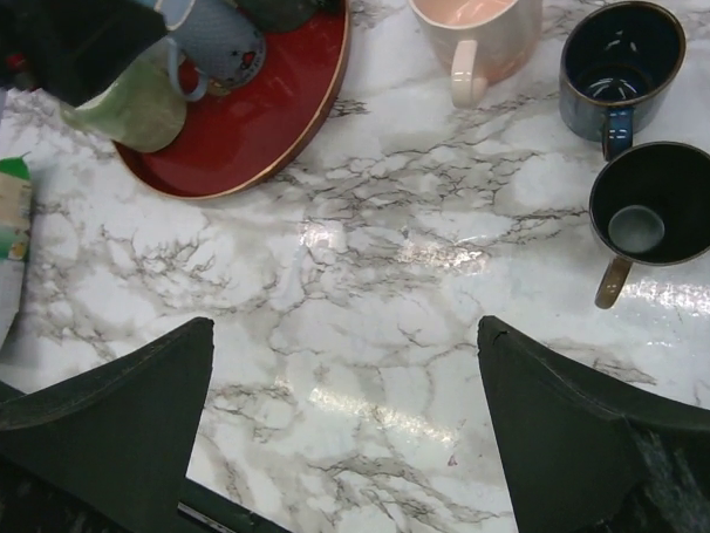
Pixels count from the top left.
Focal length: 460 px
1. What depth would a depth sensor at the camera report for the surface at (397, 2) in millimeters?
411
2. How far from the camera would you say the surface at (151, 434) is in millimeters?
104
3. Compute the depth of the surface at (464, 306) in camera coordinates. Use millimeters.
360
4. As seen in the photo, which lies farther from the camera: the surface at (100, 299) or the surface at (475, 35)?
surface at (100, 299)
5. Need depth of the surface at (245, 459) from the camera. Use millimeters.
426
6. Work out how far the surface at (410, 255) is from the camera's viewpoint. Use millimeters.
382
